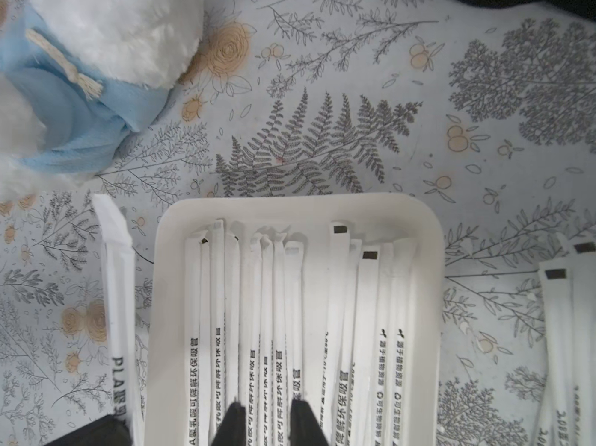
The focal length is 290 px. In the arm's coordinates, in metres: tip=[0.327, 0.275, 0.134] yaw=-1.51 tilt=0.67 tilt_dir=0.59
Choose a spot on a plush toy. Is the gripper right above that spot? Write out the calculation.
Plush toy: pixel (28, 122)
Where the gripper would land: (328, 349)
Gap right in the picture ≈ -0.156 m
Gap up in the picture ≈ 0.130 m
Picture right, in the arm's axes = (cos(yaw), sin(yaw)) = (cos(-1.51), sin(-1.51)) = (0.061, -0.998)
Picture up, in the arm's axes = (-sin(yaw), cos(yaw)) = (0.998, 0.061)
Move = gap right × picture right + gap up × picture up = -0.156 × (0.061, -0.998) + 0.130 × (0.998, 0.061) = (0.120, 0.164) m
New position = tip + move = (0.327, 0.275) + (0.120, 0.164) = (0.447, 0.439) m
Distance to move = √(0.120² + 0.164²) = 0.203 m
Lined up (within 0.02 m)? 0.203 ≥ 0.02, so no
